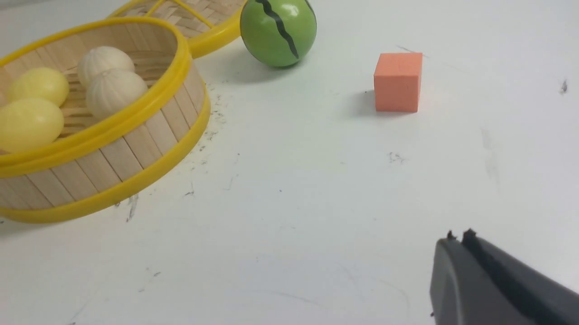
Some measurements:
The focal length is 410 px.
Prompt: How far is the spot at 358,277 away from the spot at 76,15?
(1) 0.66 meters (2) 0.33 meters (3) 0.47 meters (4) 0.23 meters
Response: 1

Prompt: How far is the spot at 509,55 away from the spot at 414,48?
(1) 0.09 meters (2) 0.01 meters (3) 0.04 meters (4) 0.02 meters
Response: 1

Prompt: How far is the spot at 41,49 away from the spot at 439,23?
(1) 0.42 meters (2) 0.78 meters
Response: 1

